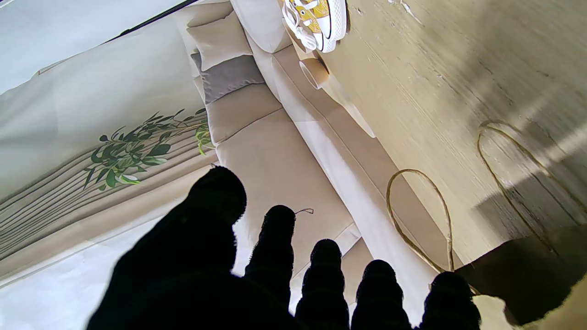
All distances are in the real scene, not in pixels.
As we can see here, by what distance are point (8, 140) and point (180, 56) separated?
629 millimetres

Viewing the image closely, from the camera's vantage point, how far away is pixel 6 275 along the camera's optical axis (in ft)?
1.791

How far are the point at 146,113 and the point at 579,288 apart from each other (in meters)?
0.973

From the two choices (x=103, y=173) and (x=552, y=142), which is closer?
(x=552, y=142)

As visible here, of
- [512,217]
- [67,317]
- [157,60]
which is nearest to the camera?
[512,217]

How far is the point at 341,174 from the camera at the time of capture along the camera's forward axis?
1.760 ft

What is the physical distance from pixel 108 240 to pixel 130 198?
0.101 metres

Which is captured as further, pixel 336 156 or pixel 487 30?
pixel 336 156

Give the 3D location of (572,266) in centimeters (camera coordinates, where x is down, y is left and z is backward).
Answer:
(8.0, -22.6, -20.0)

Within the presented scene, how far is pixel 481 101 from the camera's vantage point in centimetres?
20.9

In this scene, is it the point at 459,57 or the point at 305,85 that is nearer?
the point at 459,57

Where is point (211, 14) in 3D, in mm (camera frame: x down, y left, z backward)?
(-653, 362, -1059)

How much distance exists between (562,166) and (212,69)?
858 mm

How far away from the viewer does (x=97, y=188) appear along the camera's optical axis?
628 mm

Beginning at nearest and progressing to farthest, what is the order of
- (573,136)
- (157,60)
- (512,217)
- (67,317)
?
(573,136) < (512,217) < (67,317) < (157,60)

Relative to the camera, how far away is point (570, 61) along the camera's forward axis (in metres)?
0.133

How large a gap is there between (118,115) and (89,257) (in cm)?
49.2

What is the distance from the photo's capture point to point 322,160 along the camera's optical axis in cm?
56.9

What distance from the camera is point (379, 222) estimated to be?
476 millimetres

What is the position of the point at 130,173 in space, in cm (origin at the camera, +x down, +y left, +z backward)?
(1.2, 41.8, -62.9)

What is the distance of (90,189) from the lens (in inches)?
24.92

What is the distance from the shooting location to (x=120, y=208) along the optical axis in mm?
581

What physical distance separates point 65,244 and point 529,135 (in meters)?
0.813
